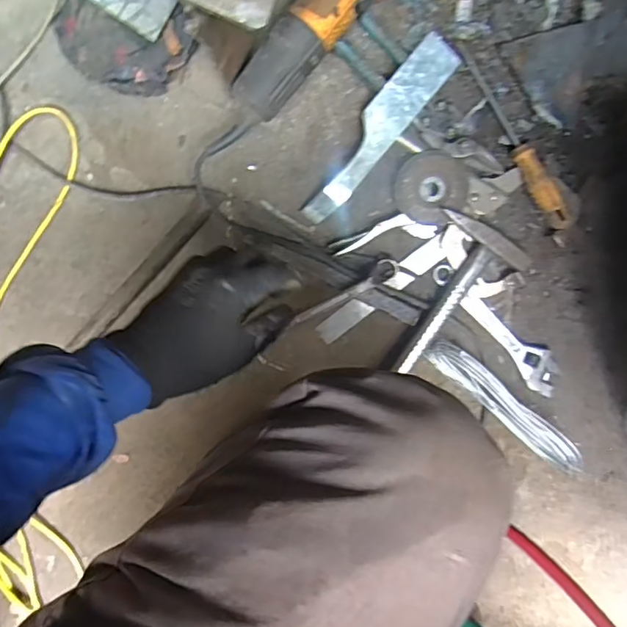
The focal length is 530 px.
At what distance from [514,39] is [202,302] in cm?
47.9

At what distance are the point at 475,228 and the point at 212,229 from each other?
0.312 metres

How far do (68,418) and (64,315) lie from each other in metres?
0.365

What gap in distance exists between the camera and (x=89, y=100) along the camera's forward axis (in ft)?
2.089

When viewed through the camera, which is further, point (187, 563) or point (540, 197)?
point (540, 197)

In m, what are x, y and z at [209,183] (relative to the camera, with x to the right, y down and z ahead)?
(-0.126, -0.157, 0.639)

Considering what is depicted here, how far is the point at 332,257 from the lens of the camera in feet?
2.075

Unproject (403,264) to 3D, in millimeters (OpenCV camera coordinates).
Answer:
(109, -59, 640)

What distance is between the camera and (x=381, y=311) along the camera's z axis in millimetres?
645

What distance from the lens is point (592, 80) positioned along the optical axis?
1.991 ft

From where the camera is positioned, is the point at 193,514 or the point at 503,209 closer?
the point at 193,514

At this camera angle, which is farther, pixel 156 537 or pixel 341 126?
pixel 341 126

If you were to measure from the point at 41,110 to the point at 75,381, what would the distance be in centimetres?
44.9

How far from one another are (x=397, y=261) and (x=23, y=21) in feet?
1.755

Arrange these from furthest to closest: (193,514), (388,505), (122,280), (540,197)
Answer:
(122,280) > (540,197) > (193,514) > (388,505)

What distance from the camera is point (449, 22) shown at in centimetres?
60.6

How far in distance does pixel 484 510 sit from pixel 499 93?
0.494 meters

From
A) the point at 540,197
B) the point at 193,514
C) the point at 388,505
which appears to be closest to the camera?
the point at 388,505

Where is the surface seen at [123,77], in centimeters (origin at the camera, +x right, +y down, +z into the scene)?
(-22.6, -28.1, 62.8)

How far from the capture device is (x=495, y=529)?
0.307m

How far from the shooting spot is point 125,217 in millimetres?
648

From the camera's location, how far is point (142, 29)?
606 mm

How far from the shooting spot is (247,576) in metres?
0.275
